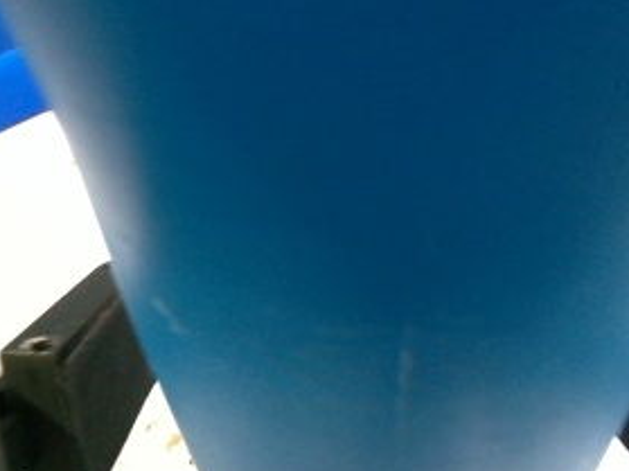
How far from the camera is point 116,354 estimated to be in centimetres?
7.6

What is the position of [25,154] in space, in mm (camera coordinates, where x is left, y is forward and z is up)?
(177, 299, 50)

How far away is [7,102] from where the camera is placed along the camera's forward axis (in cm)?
31.9

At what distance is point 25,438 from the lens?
0.208ft

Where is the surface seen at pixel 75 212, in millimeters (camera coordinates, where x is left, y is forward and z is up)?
(122, 249, 11)

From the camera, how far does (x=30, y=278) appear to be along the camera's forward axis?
215mm

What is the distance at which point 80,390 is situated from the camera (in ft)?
0.216

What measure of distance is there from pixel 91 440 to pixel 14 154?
0.287m

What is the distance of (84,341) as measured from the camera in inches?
2.69

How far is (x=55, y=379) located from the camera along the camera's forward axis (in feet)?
0.207

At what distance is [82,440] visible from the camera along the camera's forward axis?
0.067 metres

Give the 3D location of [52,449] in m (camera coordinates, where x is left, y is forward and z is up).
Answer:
(0.036, 0.067, -0.030)

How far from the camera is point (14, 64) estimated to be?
314 millimetres
